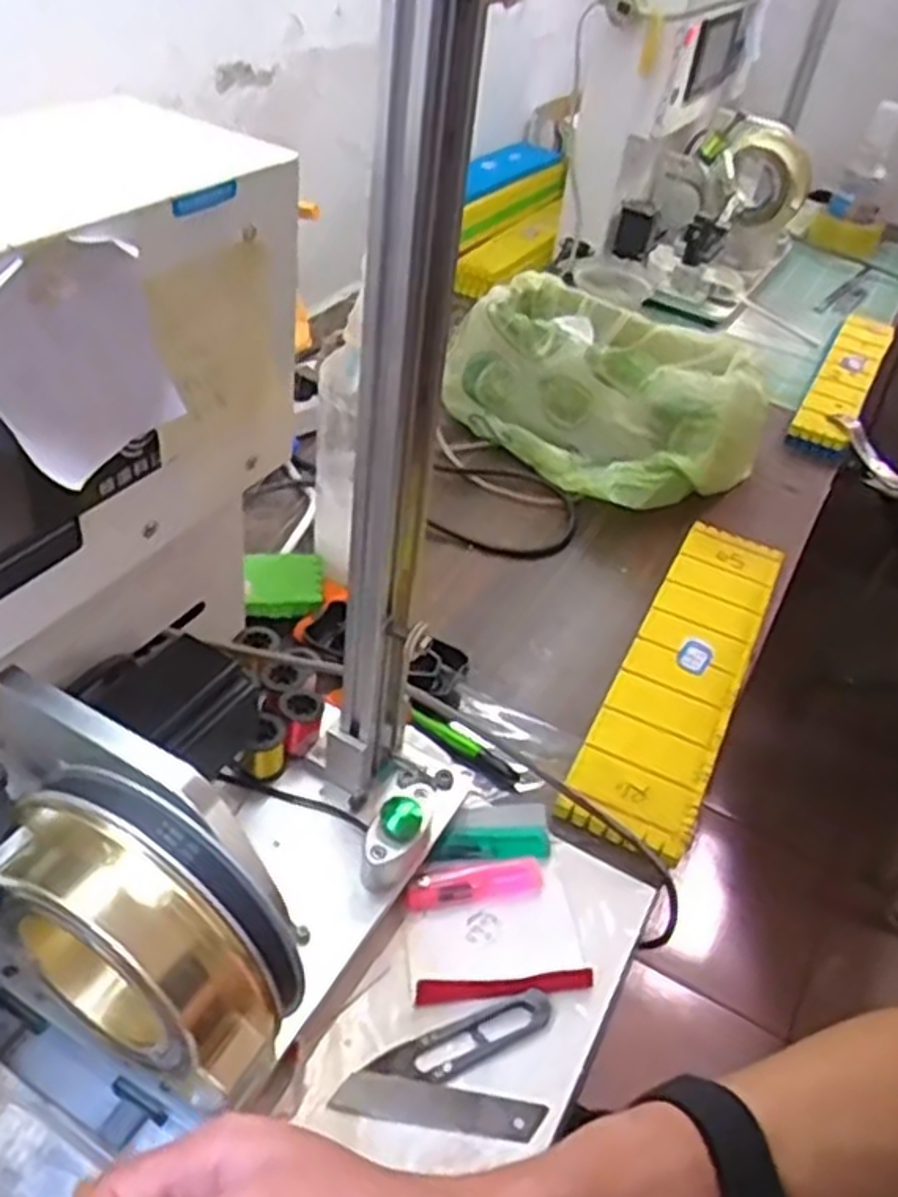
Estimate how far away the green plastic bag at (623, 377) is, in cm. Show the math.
Edges: (448, 343), (756, 454)
True span ≈ 30.8 cm
Span in the image = √((756 - 448)² + (454 - 343)²) = 327 px
Focal length ≈ 920 px
Depth = focal length × true span / span in the image = 920 × 30.8 / 327 = 86.7 cm
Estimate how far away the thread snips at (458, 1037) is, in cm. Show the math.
Edges: (380, 1074), (548, 996)
True span ≈ 9.2 cm
Span in the image = √((548 - 380)² + (1074 - 996)²) = 185 px
Depth = focal length × true span / span in the image = 920 × 9.2 / 185 = 45.8 cm
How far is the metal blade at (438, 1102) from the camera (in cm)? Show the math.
Edges: (337, 1088), (540, 1124)
True span ≈ 9.7 cm
Span in the image = √((540 - 337)² + (1124 - 1088)²) = 206 px
Depth = focal length × true span / span in the image = 920 × 9.7 / 206 = 43.3 cm
